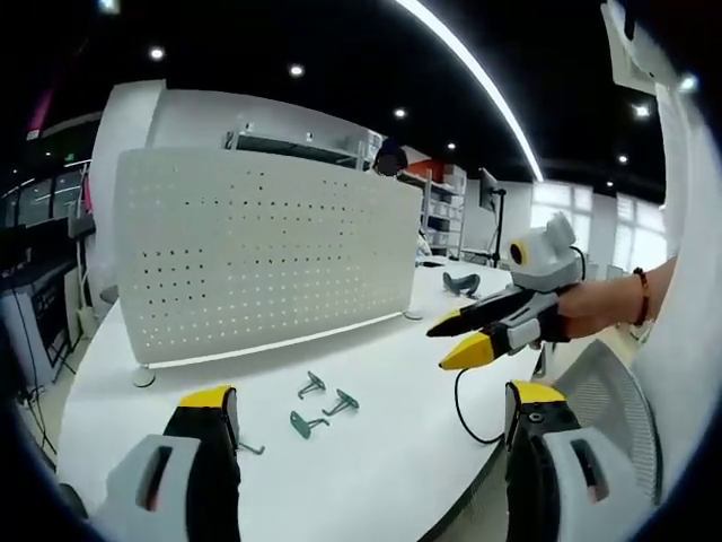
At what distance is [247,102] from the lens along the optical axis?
2.038 meters

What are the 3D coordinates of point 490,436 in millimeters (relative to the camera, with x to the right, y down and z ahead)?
(173, 224, 246)

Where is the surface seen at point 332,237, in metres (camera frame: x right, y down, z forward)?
(-0.072, -0.080, 0.484)

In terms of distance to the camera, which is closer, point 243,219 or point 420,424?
point 420,424

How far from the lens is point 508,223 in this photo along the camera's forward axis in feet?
15.832

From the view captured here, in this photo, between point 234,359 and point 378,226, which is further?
point 378,226

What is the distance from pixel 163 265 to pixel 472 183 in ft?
19.368

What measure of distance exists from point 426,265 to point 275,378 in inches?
53.67

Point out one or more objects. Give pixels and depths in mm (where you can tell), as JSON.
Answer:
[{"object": "white pegboard", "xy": [260, 254], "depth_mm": 390}, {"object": "black cable", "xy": [457, 407]}, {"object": "big white table", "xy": [384, 451], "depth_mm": 235}]

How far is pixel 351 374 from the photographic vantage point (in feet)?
1.294

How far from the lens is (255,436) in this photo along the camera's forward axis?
0.227 meters

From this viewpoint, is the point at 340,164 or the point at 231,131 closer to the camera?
the point at 231,131

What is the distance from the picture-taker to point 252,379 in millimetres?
336

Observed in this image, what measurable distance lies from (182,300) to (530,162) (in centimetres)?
495.1

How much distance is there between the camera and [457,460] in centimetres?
21.4

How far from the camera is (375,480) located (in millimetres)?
190

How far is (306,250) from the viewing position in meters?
0.451

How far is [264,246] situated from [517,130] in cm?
350.4
